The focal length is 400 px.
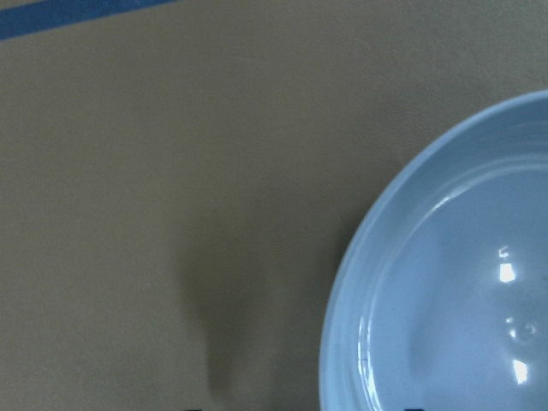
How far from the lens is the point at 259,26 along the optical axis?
149 mm

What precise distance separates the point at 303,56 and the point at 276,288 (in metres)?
0.09

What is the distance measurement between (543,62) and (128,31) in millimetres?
168

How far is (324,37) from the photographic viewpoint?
0.15 meters

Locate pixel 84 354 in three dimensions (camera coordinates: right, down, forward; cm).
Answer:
(-7.2, 5.6, 15.0)

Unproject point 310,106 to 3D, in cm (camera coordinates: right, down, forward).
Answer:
(1.4, -3.9, 15.5)

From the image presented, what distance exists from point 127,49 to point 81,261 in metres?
0.08

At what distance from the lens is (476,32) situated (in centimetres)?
16.3

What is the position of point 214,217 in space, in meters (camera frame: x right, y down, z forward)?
(-0.023, 0.004, 0.153)

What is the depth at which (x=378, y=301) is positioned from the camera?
16.2 cm

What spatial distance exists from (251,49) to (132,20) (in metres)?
0.04

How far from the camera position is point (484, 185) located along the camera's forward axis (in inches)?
6.33

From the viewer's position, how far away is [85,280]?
148 millimetres

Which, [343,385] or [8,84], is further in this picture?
[343,385]

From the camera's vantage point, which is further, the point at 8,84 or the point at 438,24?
the point at 438,24

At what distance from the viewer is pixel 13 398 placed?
0.15 m

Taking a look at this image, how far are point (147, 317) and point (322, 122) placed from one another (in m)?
0.10

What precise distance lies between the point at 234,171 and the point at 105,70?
2.29 inches

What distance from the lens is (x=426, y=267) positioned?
0.530ft

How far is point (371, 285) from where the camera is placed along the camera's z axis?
0.16 metres
